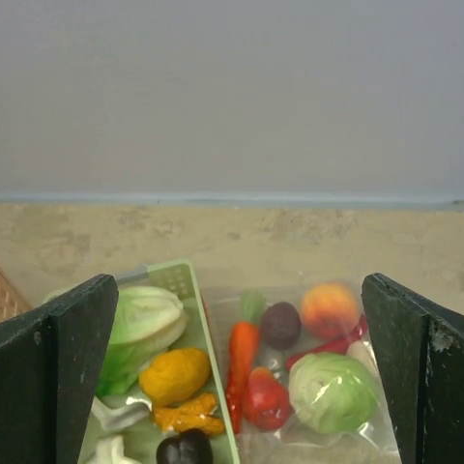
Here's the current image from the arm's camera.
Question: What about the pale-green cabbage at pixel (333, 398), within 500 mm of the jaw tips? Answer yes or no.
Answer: Yes.

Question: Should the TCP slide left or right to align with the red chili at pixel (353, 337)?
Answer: Should be right.

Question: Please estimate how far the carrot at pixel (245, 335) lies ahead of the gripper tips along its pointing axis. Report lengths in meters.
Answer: The carrot at pixel (245, 335): 0.163 m.

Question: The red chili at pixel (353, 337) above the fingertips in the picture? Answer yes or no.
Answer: No.

